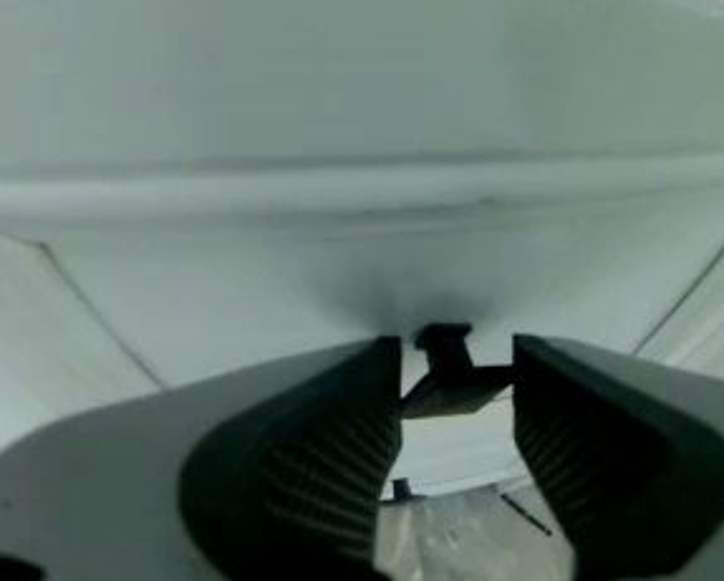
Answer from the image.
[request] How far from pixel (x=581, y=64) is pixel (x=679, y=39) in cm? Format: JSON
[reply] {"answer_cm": 2.4}
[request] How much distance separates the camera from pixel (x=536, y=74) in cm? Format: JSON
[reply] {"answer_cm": 5.4}
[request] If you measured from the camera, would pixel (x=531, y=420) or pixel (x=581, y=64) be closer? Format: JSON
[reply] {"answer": "pixel (x=581, y=64)"}
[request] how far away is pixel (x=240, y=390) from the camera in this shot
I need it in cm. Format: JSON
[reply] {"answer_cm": 8.2}
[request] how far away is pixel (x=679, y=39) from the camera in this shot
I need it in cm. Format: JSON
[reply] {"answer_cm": 4.5}
